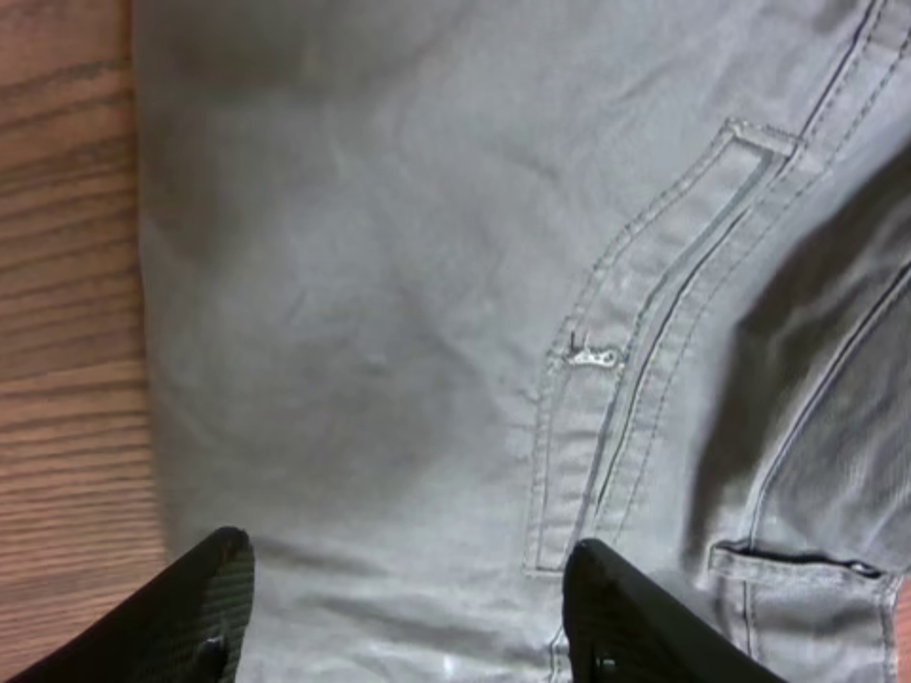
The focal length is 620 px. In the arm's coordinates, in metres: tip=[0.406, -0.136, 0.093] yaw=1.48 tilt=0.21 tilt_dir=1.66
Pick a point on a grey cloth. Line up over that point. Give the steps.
Grey cloth: pixel (431, 285)
Going straight down, the gripper lands at: (342, 319)
Offset right in the picture ≈ 0.027 m
Offset up in the picture ≈ 0.010 m
Picture right, in the arm's axes = (cos(yaw), sin(yaw)) = (cos(1.48), sin(1.48)) = (0.091, 0.996)
Picture up, in the arm's axes = (-sin(yaw), cos(yaw)) = (-0.996, 0.091)
Move = offset right * picture right + offset up * picture up = 0.027 * (0.091, 0.996) + 0.010 * (-0.996, 0.091) = (-0.008, 0.028) m
New position = tip + move = (0.406, -0.136) + (-0.008, 0.028) = (0.398, -0.108) m
Length of the move = sqrt((-0.008)^2 + 0.028^2) = 0.029 m
Lined up to begin with (within 0.02 m)? 0.029 >= 0.02, so no
